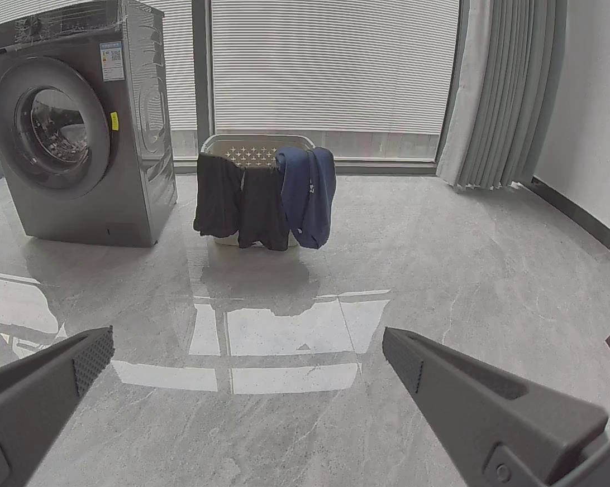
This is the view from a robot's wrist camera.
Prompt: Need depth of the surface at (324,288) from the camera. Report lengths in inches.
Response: Around 36.6 inches.

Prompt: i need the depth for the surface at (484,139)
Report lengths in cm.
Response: Around 146.9 centimetres.

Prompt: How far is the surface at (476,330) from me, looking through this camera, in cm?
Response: Around 83.6 centimetres.

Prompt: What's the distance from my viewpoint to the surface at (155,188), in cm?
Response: Around 91.6 centimetres.

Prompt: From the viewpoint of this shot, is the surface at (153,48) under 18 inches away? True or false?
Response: False.

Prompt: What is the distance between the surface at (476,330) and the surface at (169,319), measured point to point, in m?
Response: Around 0.879 metres.

